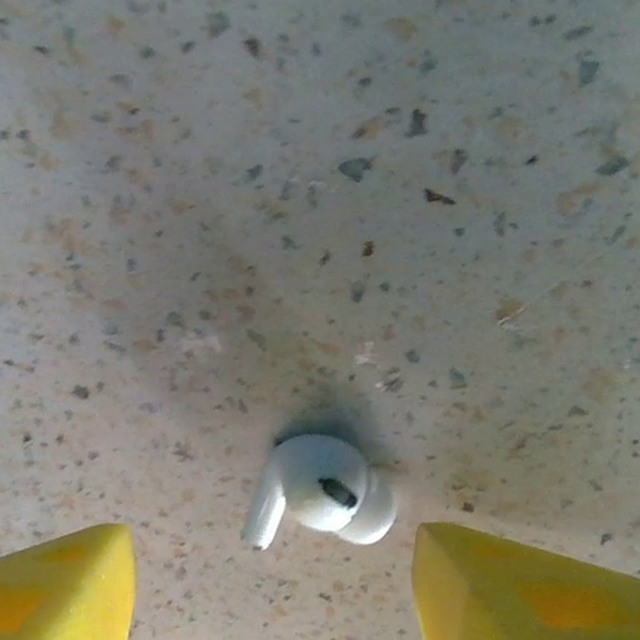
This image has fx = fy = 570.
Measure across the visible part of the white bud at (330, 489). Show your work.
Real size: about 2.5 cm
Edges: (256, 492), (388, 487)
Apparent size = sqrt((388 - 256)^2 + (492 - 487)^2) = 132 px
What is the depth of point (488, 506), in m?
0.10
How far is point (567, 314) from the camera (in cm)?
7.9
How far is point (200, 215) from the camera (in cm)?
9.0
